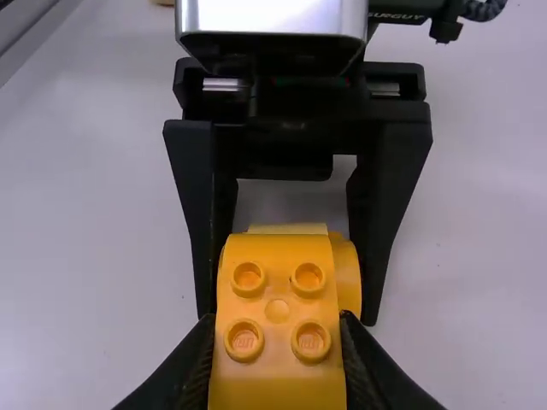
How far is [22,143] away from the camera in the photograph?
9.46 inches

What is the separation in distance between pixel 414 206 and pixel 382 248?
68mm

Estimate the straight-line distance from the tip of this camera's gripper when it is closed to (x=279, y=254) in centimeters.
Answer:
2.2

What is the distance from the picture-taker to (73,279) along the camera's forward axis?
0.169 meters

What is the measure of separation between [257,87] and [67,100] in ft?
0.729

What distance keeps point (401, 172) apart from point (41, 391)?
0.553ft

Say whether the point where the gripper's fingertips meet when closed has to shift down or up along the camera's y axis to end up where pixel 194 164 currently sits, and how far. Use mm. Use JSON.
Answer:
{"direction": "up", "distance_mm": 51}

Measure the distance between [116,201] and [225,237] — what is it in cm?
9.7

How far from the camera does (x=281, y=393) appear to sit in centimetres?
8.0

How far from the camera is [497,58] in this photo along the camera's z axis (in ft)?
0.894

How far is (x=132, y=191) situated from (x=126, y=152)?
0.127 feet

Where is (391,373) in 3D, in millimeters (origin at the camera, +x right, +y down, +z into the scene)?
(21, 30, 61)

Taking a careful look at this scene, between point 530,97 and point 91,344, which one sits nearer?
point 91,344

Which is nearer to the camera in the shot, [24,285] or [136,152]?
[24,285]

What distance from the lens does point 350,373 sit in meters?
0.079

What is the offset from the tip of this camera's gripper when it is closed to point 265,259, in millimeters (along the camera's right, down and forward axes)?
(-3, -20, 3)

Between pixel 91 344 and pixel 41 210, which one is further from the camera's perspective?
pixel 41 210

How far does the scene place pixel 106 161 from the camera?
22.2 cm

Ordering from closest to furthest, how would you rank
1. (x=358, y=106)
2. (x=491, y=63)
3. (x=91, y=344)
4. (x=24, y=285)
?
(x=358, y=106)
(x=91, y=344)
(x=24, y=285)
(x=491, y=63)

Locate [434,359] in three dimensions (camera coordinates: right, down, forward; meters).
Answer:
(0.066, 0.062, 0.136)

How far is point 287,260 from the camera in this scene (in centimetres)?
9.7

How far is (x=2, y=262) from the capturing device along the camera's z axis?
0.178 m

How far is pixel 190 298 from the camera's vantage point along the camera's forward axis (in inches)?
6.26

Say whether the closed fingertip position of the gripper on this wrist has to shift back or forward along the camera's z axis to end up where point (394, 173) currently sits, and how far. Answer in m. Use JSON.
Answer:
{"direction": "forward", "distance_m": 0.027}

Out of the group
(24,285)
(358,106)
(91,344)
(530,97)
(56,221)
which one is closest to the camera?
(358,106)

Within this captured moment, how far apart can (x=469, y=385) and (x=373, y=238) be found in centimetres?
6.9

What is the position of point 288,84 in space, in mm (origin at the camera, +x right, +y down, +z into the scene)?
(5, -47, 125)
